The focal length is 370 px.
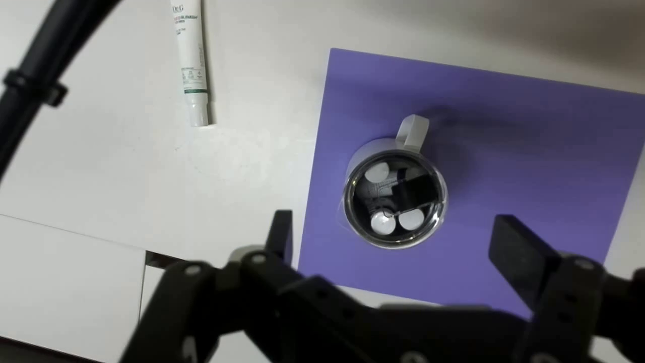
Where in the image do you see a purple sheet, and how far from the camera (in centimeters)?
(544, 166), 38.7 centimeters

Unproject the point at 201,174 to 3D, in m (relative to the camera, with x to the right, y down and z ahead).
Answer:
(-0.140, -0.011, 0.420)

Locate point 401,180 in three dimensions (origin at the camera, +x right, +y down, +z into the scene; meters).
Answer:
(0.064, -0.002, 0.305)

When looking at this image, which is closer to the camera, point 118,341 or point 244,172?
point 244,172

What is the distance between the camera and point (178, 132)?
1.349ft

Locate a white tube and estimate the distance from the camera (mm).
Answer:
(191, 56), 373 mm

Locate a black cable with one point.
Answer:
(61,40)

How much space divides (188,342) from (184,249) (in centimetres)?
38.9

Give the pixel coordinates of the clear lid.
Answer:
(395, 198)

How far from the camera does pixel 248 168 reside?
0.414 metres

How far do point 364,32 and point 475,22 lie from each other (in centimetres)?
10.8

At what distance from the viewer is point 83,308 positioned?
475 millimetres

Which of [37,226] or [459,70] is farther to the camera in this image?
[37,226]

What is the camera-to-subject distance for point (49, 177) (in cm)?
43.7

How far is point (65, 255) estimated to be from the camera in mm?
460

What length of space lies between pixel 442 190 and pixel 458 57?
0.154 m

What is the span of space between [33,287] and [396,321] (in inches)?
21.92

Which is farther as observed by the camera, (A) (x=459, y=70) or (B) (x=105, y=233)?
(B) (x=105, y=233)

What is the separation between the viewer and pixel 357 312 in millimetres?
85

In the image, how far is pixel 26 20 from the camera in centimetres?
39.7

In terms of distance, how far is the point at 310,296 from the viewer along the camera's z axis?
0.091 m
